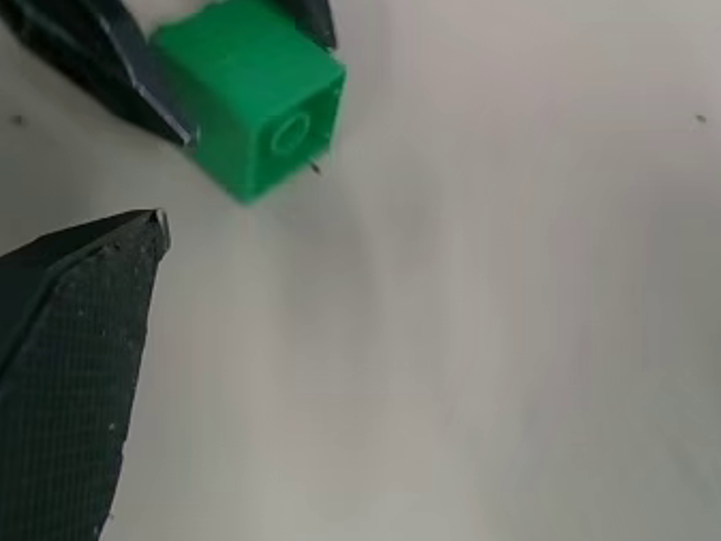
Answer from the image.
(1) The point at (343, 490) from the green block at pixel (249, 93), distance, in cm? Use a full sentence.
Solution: In the real scene, the point at (343, 490) and the green block at pixel (249, 93) are separated by 9.1 cm, point to point.
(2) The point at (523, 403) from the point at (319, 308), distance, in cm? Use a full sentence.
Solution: In the real scene, the point at (523, 403) and the point at (319, 308) are separated by 5.2 cm, point to point.
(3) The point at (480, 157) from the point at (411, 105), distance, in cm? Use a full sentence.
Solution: In the real scene, the point at (480, 157) and the point at (411, 105) are separated by 2.6 cm, point to point.
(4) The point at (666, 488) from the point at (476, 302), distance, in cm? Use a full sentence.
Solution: In the real scene, the point at (666, 488) and the point at (476, 302) are separated by 6.1 cm, point to point.
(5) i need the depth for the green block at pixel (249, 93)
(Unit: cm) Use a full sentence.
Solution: Along the camera's viewing axis, the green block at pixel (249, 93) is 19.8 cm out.
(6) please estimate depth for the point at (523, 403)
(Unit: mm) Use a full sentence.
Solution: The point at (523, 403) lies at roughly 198 mm from the camera.
